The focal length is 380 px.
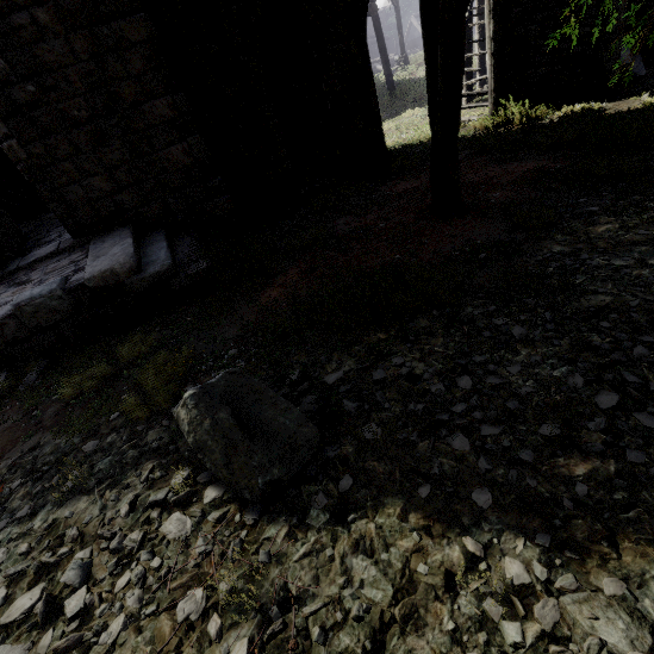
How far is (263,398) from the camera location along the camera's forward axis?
3.20m

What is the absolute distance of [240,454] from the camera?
113 inches

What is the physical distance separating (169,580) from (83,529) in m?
1.21

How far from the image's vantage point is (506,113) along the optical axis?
11162 millimetres

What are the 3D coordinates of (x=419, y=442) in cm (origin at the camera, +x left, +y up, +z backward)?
(-77, -95, -307)

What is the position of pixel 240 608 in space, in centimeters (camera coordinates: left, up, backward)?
(55, -180, -243)

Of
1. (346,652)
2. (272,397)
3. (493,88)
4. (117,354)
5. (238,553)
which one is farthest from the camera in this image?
(493,88)

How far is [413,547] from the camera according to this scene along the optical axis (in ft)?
7.95

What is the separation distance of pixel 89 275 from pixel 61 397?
2.20 metres

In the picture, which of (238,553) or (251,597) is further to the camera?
(238,553)

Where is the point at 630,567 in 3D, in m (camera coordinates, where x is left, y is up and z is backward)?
(-1.68, -1.33, -2.01)

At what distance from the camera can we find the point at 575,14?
9.42 metres

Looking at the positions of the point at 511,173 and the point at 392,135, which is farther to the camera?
the point at 392,135

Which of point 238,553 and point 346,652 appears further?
point 238,553

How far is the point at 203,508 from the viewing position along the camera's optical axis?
317 cm

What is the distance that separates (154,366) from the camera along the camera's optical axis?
5.16 meters

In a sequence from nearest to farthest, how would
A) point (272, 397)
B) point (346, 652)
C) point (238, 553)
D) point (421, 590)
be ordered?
point (346, 652), point (421, 590), point (238, 553), point (272, 397)

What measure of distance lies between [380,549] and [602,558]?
50.4 inches

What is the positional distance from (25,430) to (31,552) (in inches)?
88.1

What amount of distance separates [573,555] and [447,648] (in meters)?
0.88

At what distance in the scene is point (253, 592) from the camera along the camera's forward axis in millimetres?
2487

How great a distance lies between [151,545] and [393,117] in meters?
20.4

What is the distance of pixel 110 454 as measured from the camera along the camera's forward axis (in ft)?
13.5
